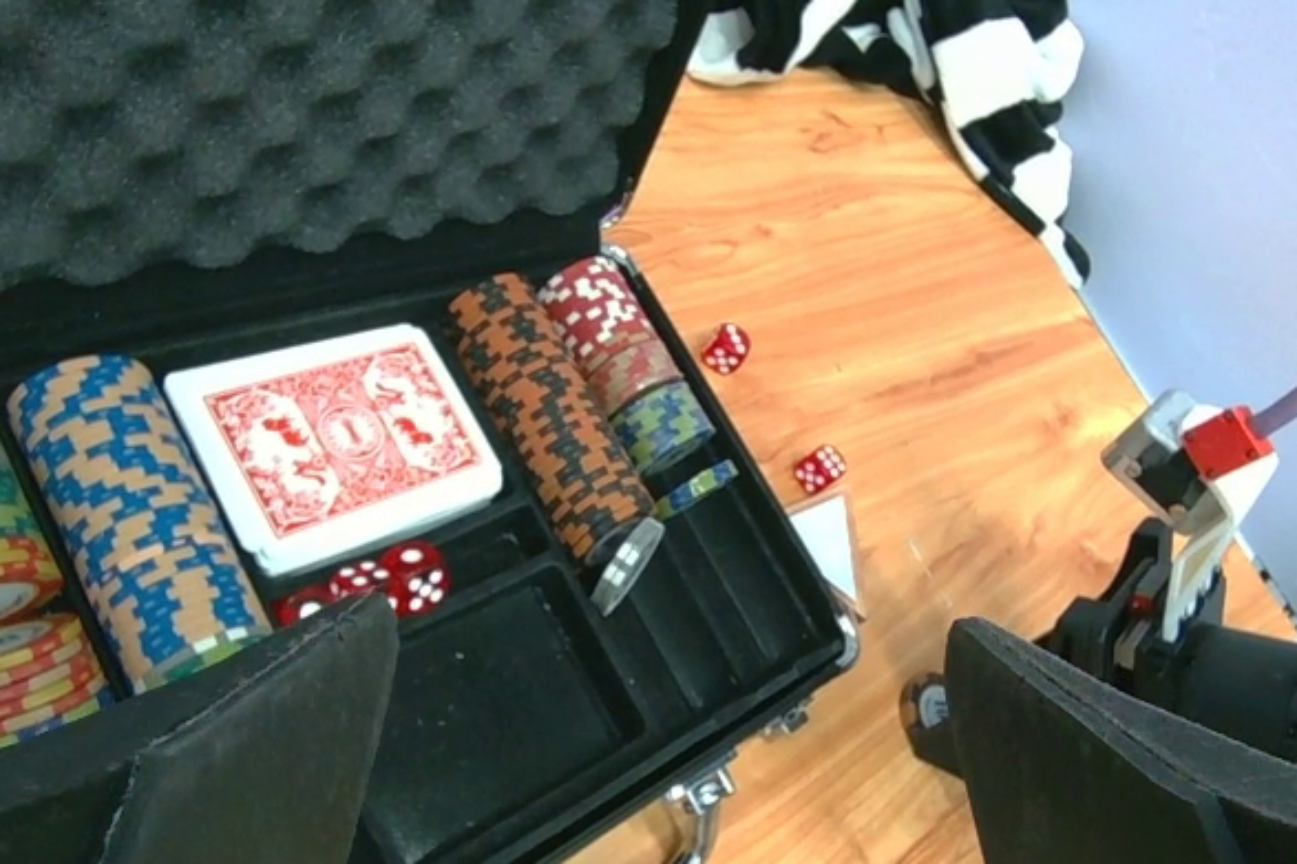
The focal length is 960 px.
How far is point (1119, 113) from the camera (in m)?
0.70
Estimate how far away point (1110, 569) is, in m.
0.56
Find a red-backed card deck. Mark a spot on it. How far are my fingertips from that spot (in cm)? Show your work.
Where the fingertips would meet: pixel (666, 630), depth ≈ 14.9 cm
Red-backed card deck: pixel (339, 440), depth ≈ 31.7 cm
Ahead = object depth - fingertip depth = 31.7 - 14.9 = 16.8 cm
Right of the fingertips ≈ -11.0 cm
Down from the fingertips ≈ -4.2 cm
Straight-line distance = sqrt(ahead^2 + right^2 + down^2) = sqrt(16.8^2 + (-11.0)^2 + (-4.2)^2) = 20.5 cm
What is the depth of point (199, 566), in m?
0.26
